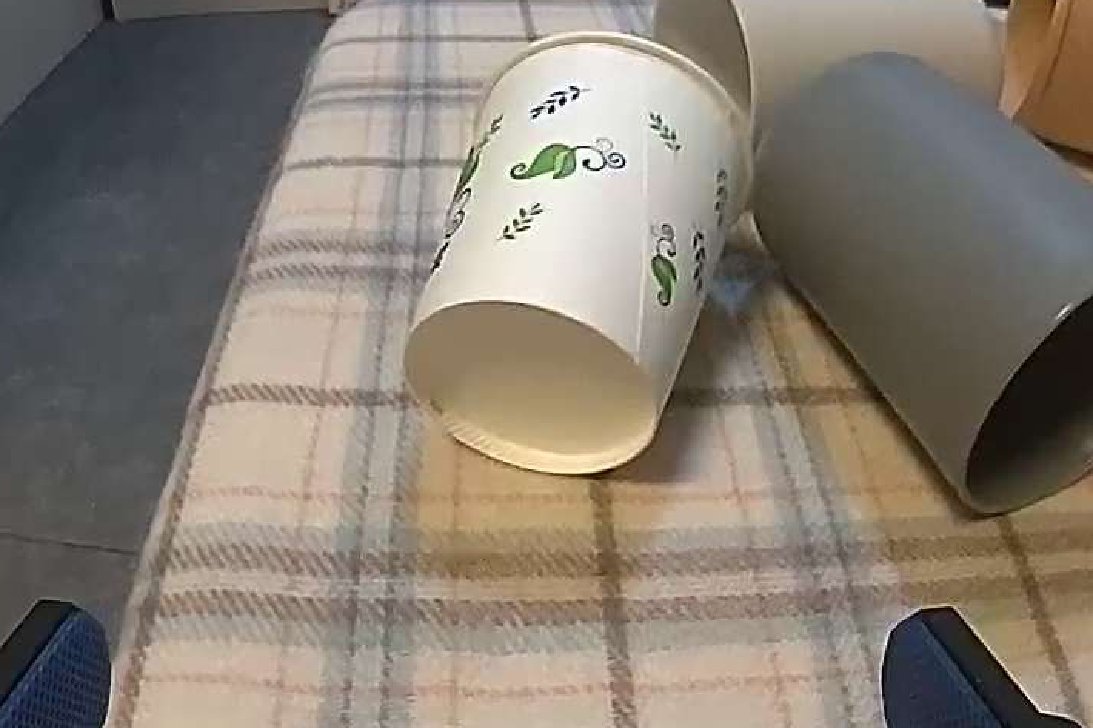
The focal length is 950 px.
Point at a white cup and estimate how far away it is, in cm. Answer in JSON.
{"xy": [601, 190], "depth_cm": 18.5}
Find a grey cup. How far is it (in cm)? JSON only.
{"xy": [1002, 300], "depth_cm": 16.1}
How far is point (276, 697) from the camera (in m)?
0.164
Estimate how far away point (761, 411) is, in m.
0.218
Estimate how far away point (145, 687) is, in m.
0.165
